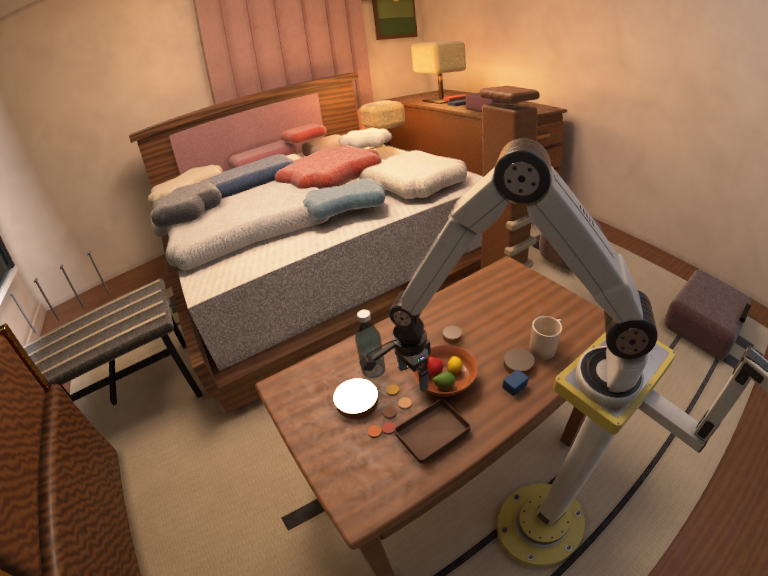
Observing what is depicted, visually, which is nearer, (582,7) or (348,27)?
(582,7)

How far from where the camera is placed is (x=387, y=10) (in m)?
3.573

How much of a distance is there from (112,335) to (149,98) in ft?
7.765

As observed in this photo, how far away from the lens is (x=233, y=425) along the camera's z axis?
185.3 centimetres

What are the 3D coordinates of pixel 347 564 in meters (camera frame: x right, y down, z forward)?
(-0.140, 1.064, 1.253)

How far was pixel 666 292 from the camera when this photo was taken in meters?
2.296

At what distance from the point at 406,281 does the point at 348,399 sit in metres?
1.339

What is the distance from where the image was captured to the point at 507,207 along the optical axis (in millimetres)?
1850

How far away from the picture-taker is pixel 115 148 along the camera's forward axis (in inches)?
112.15

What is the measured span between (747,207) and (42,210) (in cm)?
581.9

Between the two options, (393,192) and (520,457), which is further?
(393,192)

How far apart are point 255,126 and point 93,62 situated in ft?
5.519

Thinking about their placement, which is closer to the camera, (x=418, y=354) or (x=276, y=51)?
(x=418, y=354)

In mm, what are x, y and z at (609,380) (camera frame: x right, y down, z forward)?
(395, 162, 600)

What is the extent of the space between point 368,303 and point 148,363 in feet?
4.473

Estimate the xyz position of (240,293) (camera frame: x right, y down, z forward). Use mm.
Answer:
(-662, 25, 1735)

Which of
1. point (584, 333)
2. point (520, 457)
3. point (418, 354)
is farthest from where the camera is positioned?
point (520, 457)

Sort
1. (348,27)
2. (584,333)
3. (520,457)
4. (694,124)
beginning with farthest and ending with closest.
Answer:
(348,27), (694,124), (520,457), (584,333)

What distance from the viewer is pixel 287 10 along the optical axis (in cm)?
296.9

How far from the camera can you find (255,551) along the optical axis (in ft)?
4.273

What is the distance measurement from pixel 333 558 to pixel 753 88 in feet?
11.675

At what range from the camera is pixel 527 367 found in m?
1.052

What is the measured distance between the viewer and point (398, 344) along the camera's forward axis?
0.761 meters
